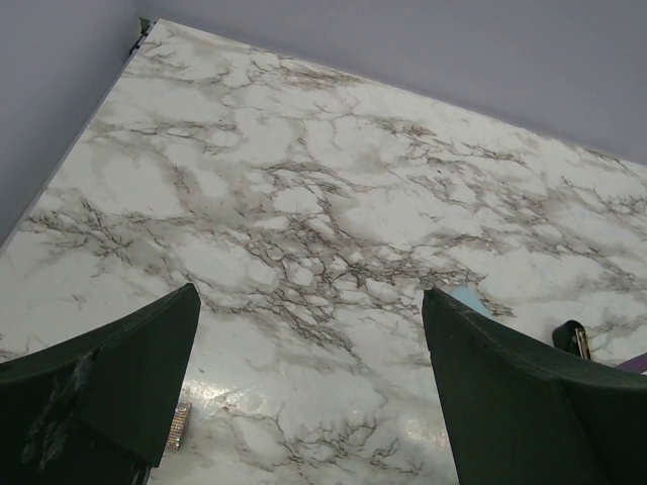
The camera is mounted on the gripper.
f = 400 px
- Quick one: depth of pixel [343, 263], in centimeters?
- 45.4 cm
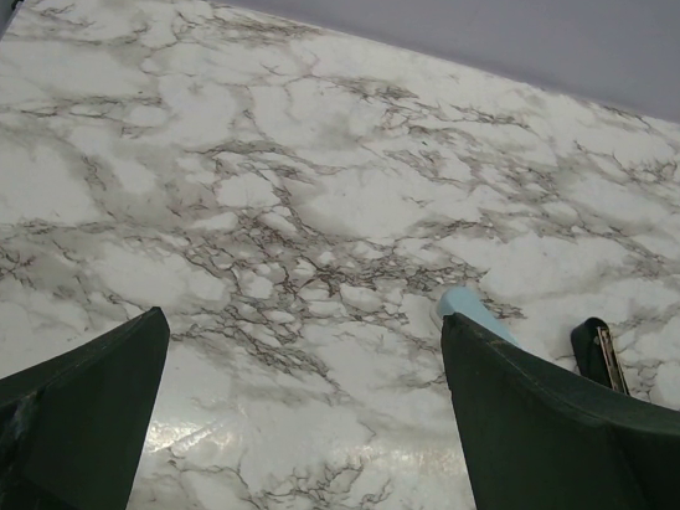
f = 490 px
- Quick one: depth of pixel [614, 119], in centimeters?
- 64.6 cm
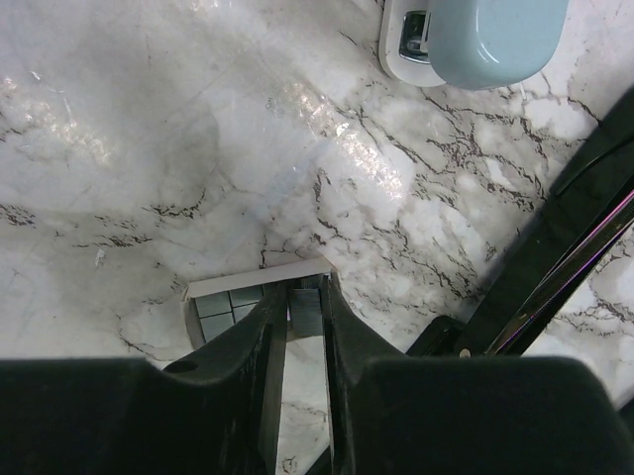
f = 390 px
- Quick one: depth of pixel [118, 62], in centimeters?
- 11.3 cm
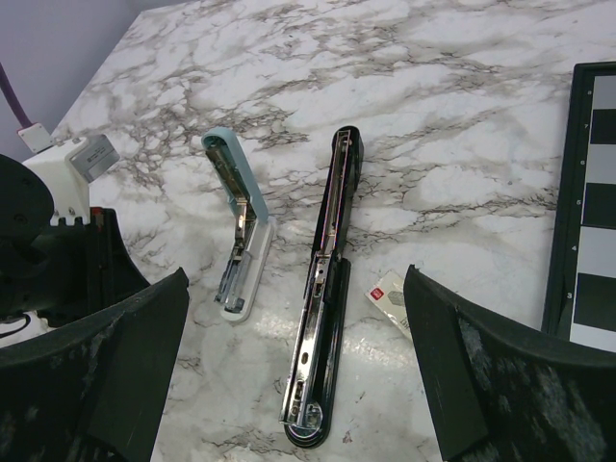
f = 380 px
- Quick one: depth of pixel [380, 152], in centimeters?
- 38.6 cm
